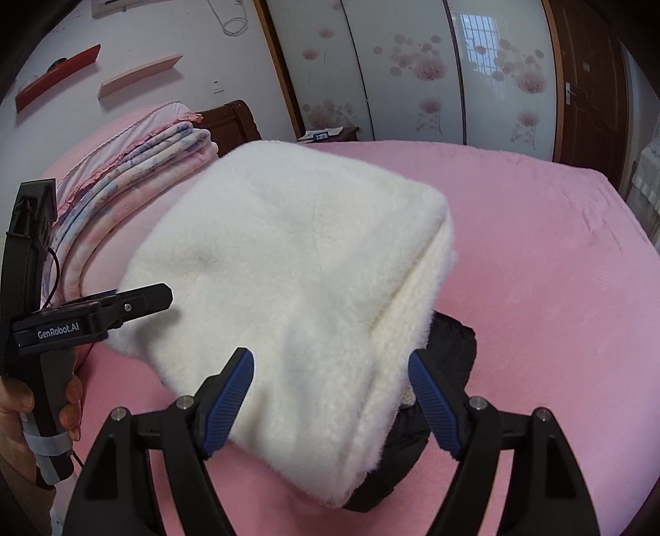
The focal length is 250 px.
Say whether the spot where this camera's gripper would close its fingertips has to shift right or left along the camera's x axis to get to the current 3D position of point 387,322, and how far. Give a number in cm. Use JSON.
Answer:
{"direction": "right", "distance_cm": 3.2}

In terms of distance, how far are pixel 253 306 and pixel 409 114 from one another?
1.888 meters

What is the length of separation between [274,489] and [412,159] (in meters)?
1.069

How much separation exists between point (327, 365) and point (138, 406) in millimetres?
512

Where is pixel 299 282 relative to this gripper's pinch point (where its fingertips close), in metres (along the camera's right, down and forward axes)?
(-0.022, -0.038, 0.043)

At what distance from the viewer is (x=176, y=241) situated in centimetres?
17.8

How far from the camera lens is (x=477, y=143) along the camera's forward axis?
1354mm

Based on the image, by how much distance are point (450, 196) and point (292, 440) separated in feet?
2.354

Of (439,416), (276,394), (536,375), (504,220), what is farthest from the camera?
(504,220)

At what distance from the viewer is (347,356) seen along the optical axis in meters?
0.124

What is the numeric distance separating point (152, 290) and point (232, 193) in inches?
4.70

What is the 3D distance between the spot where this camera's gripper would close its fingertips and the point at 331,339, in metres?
0.008

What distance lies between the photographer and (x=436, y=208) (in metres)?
0.188

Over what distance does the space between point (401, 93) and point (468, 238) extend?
1.518 meters

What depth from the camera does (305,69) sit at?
1475 mm

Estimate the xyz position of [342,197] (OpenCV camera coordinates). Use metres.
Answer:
(0.011, -0.076, 0.212)

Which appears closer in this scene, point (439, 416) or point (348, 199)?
point (439, 416)

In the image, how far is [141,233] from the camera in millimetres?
515

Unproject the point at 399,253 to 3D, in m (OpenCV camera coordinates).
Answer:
(0.045, -0.020, 0.161)

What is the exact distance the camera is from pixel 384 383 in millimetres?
124

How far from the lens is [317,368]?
12.6cm

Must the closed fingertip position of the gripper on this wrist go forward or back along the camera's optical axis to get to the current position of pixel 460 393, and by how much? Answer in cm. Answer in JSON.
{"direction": "back", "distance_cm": 4.9}

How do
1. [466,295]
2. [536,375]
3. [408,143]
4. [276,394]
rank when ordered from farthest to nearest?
[408,143], [466,295], [536,375], [276,394]

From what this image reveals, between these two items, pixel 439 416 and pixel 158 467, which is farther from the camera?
pixel 158 467

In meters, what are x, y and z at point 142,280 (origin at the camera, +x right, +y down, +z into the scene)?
(-0.147, -0.003, 0.159)

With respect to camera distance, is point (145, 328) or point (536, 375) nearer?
point (145, 328)

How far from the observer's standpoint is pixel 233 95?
4.193 feet
